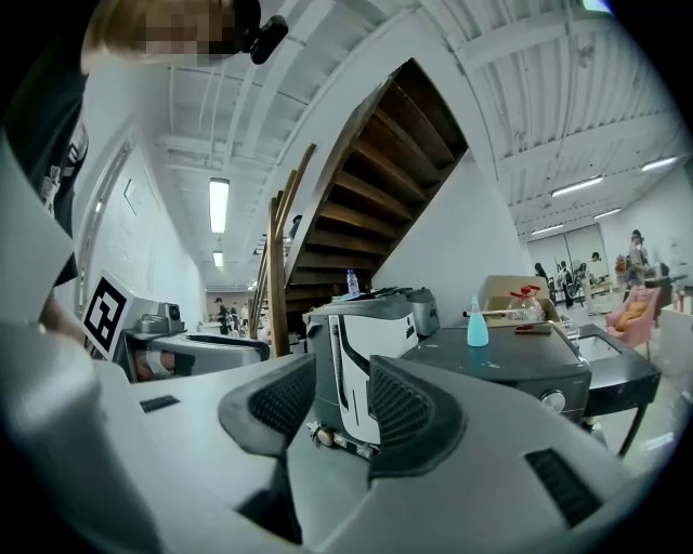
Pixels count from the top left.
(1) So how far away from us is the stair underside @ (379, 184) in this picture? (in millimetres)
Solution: The stair underside @ (379, 184) sits about 1432 mm away.
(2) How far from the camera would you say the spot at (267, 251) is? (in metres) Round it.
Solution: Looks like 1.74 m.
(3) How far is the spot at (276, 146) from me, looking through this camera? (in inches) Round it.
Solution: Estimated at 54 in.
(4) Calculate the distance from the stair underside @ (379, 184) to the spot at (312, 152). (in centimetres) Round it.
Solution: I get 68 cm.
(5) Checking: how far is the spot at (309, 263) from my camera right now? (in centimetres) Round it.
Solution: 164 cm or so.
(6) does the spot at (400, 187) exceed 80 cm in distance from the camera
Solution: yes
